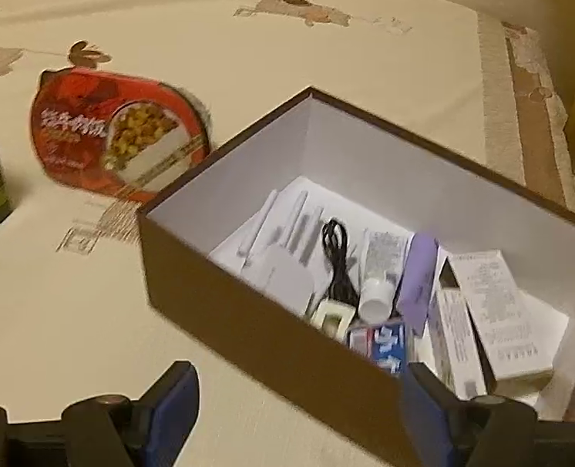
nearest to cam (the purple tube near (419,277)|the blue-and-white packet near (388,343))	The blue-and-white packet.
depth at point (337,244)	54 cm.
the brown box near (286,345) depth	40 cm.
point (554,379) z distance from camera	44 cm.
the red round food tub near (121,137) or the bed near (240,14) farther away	The bed.
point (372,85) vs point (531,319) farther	Point (372,85).
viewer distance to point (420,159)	54 cm.
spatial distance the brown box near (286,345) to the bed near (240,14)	73 cm.
